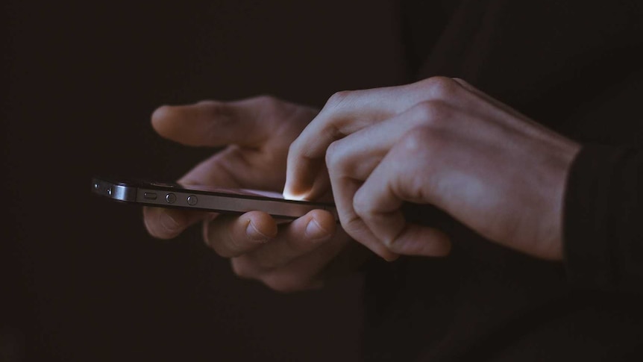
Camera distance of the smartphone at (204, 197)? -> The depth is 46.7 centimetres.
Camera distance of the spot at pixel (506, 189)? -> The depth is 37.0 centimetres.
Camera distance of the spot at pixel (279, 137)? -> The depth is 60.9 centimetres.
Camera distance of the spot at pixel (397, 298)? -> The depth is 52.7 centimetres.
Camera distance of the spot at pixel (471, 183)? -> The depth is 37.4 centimetres.
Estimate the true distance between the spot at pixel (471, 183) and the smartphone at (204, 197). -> About 14.7 centimetres, straight-line.
